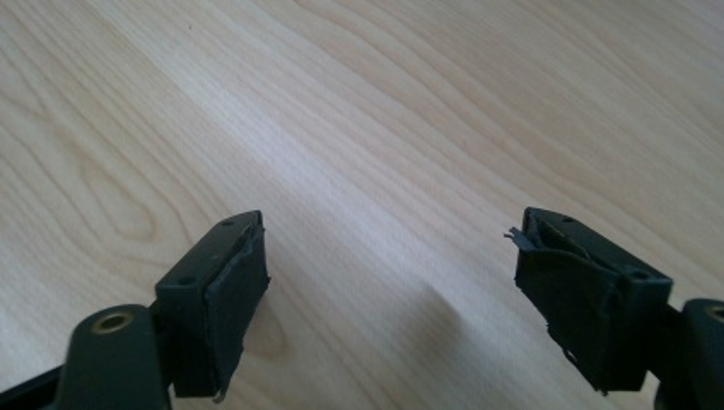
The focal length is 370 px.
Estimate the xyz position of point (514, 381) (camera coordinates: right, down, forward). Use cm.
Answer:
(4.6, 5.3, 11.1)

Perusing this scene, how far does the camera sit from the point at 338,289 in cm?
11.2

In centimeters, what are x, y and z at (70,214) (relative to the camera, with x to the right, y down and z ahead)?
(-8.2, 0.3, 10.3)

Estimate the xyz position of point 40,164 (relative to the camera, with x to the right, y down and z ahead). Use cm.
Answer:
(-9.4, -1.2, 10.8)

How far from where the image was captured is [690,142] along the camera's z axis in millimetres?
187

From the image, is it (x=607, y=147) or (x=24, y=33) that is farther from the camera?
(x=607, y=147)

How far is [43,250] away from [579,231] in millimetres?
133

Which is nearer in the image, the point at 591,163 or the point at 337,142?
the point at 337,142

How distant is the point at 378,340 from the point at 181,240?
6.4cm

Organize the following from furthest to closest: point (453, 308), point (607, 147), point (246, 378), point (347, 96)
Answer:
1. point (607, 147)
2. point (347, 96)
3. point (453, 308)
4. point (246, 378)

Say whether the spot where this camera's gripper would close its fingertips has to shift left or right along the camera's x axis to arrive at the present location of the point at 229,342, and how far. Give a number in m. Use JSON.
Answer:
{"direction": "left", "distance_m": 0.034}

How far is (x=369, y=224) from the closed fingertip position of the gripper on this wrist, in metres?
0.013

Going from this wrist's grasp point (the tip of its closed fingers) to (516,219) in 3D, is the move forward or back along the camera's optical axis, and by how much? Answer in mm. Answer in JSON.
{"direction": "forward", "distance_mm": 27}

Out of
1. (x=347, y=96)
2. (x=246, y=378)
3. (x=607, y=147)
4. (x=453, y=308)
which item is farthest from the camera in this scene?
(x=607, y=147)

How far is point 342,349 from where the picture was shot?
0.342 feet

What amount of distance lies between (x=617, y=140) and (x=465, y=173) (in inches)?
3.46

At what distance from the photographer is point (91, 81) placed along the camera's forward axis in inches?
4.89

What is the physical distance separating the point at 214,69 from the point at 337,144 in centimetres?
5.4

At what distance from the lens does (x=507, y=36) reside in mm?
192

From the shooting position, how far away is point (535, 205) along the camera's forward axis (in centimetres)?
14.5

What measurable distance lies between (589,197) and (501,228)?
0.048m

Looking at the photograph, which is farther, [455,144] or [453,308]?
[455,144]

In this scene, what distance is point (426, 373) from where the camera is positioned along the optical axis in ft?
0.349

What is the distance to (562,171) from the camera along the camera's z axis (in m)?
0.156

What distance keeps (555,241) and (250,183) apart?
0.089 metres

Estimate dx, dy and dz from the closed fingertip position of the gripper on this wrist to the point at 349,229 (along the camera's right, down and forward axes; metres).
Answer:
(-0.013, 0.002, 0.009)

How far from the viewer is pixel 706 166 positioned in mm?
181
